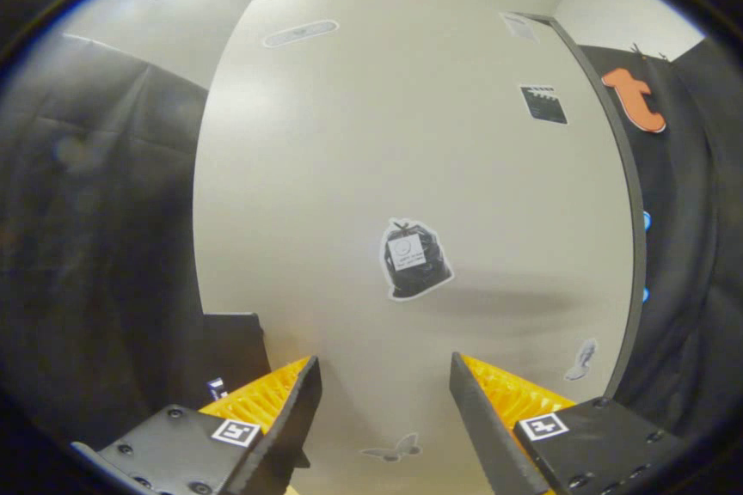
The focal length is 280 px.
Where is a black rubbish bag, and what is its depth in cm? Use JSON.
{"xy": [418, 269], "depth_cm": 15.3}
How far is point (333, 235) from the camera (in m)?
0.152
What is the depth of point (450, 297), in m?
0.153
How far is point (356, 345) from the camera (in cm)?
15.0
